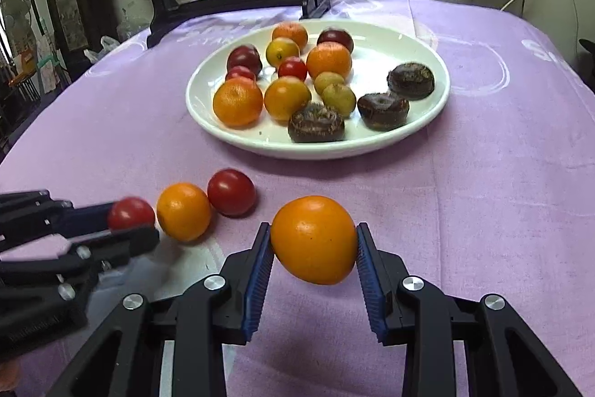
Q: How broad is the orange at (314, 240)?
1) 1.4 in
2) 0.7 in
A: 1
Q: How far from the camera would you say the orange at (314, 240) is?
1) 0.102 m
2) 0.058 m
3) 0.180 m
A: 1
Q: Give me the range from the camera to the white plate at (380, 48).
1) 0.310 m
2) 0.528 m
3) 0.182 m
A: 1
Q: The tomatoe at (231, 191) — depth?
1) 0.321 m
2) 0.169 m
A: 2
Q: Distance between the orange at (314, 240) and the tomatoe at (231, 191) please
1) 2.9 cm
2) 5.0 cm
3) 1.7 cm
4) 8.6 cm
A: 4
